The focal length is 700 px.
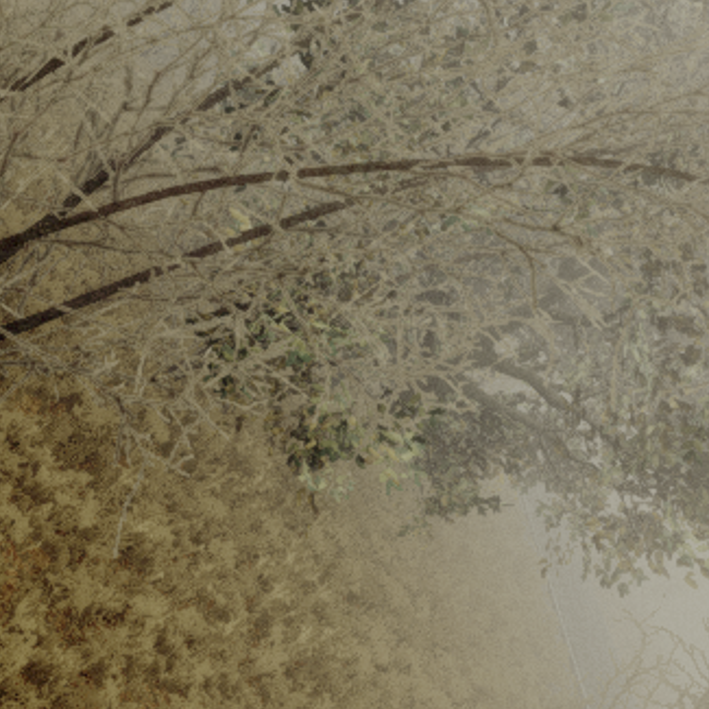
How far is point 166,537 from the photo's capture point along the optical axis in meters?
8.66

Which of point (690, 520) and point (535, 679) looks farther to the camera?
point (535, 679)

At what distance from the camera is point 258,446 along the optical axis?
11.7 meters

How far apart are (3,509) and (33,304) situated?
3256 mm

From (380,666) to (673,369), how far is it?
7.21 meters

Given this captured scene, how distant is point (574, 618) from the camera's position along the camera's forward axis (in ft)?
90.7

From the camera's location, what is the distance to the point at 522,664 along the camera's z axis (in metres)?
18.5

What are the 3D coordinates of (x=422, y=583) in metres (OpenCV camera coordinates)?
(1.57, 5.09, 15.36)

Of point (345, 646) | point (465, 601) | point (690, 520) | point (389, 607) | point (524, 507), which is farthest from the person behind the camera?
point (524, 507)

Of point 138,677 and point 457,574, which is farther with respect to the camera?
point 457,574

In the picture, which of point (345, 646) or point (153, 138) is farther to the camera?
point (345, 646)

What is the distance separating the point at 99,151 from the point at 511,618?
1704cm

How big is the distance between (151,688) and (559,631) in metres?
20.8

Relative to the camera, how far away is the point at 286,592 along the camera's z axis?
9.72 m

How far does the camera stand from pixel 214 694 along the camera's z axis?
319 inches

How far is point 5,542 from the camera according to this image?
7.22m

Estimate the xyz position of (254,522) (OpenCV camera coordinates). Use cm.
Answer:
(-145, 252, 1061)

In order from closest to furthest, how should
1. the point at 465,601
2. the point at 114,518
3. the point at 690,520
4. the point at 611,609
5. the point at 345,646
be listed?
the point at 114,518 → the point at 690,520 → the point at 345,646 → the point at 465,601 → the point at 611,609

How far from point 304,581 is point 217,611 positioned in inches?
64.6

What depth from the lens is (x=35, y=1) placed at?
51.9 ft

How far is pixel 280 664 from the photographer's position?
955 cm

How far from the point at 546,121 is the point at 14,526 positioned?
41.7 feet

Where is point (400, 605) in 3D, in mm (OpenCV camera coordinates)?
(956, 4907, 13561)
